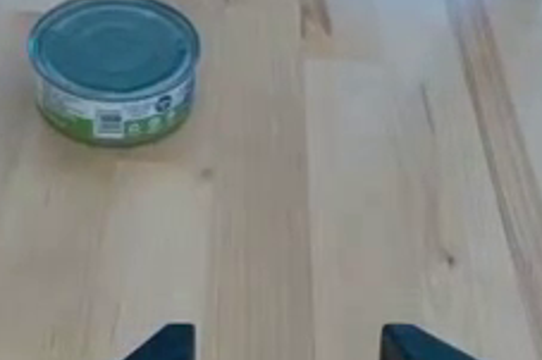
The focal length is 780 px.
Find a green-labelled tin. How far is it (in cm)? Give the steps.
Position in the image: (113, 48)
Edge pixels: (34, 69), (194, 69)
Apparent size = 194 - 34 = 160 px
Actual size ≈ 7.6 cm
Distance from the camera = focal length * actual size / apparent size = 780 * 7.6 / 160 = 37.0 cm
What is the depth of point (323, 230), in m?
0.358
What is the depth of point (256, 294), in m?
0.330
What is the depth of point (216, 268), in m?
0.338
